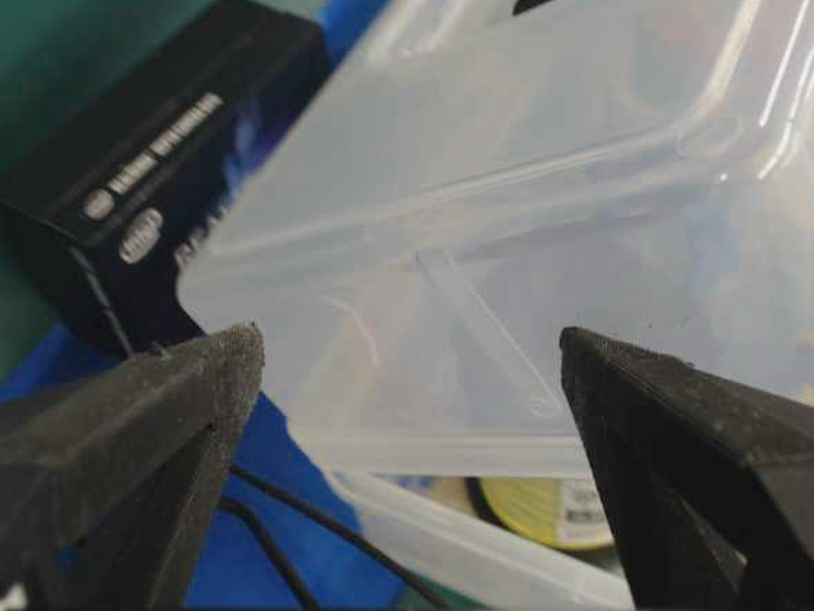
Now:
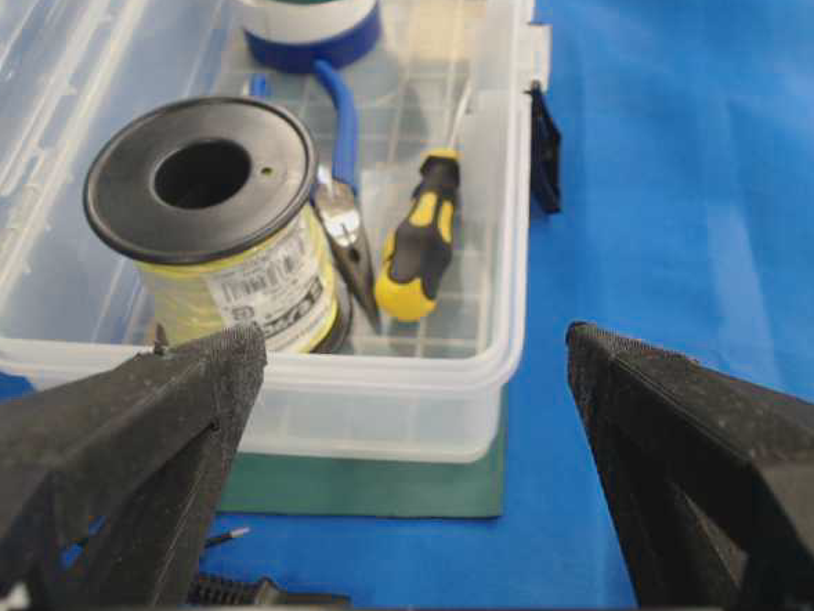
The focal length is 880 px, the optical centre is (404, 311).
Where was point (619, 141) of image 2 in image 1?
out of view
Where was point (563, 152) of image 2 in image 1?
out of view
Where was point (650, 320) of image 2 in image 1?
out of view
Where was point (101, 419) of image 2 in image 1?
on the gripper
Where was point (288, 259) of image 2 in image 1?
hidden
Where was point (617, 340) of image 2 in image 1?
on the gripper
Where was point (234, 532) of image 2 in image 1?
out of view
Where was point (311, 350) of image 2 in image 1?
hidden
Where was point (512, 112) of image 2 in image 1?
out of view
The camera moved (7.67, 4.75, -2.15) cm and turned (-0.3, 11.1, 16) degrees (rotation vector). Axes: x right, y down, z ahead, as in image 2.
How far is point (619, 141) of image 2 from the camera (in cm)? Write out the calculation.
In image 1: out of view, so can't triangulate
Estimated depth: about 43.7 cm
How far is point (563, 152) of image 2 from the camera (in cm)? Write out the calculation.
In image 1: out of view, so can't triangulate
Estimated depth: about 43.4 cm
